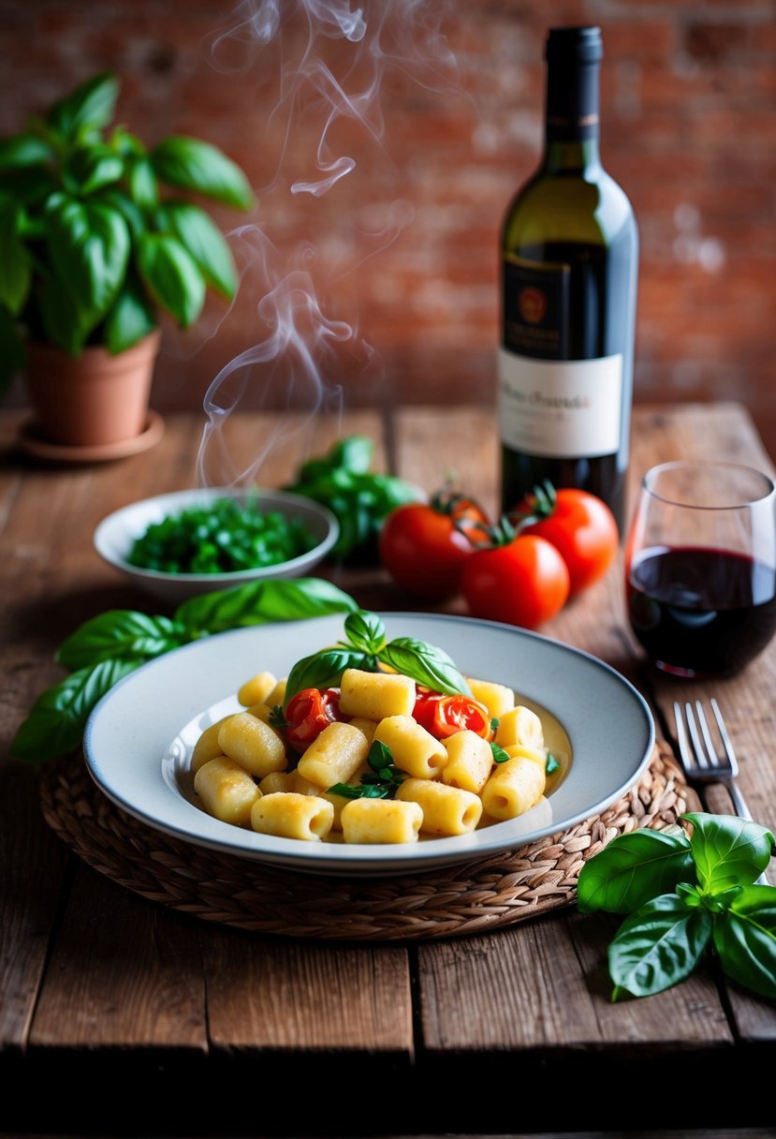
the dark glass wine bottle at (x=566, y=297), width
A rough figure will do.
The width across the dark glass wine bottle at (x=566, y=297) works out to 79 millimetres.
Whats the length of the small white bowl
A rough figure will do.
The maximum extent of the small white bowl is roughly 150 millimetres.
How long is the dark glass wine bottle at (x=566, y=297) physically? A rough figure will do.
Measured along its longest side, the dark glass wine bottle at (x=566, y=297) is about 272 millimetres.
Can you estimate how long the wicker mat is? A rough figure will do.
End to end, the wicker mat spans about 287 millimetres.
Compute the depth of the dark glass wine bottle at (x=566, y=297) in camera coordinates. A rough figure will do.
The range from the camera to the dark glass wine bottle at (x=566, y=297) is 1127 millimetres.
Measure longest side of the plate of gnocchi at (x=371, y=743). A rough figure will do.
The estimated length of the plate of gnocchi at (x=371, y=743) is 265 millimetres.
